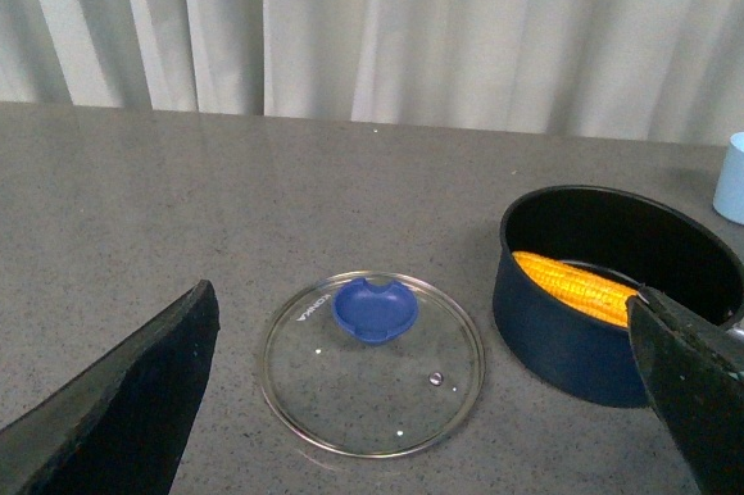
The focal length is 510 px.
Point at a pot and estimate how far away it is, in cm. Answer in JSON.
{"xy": [626, 237], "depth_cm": 44.9}
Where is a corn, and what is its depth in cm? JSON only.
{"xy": [584, 290], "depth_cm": 36.5}
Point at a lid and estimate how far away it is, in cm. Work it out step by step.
Location: (370, 373)
Edge pixels: (261, 364), (484, 364)
Size in the image = 484 - 261 = 223 px
True size ≈ 16.5 cm
Depth = focal length · true size / size in the image = 510 · 16.5 / 223 = 37.7 cm
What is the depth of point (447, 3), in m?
0.670
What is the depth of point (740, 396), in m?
0.072
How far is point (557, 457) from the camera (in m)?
0.324
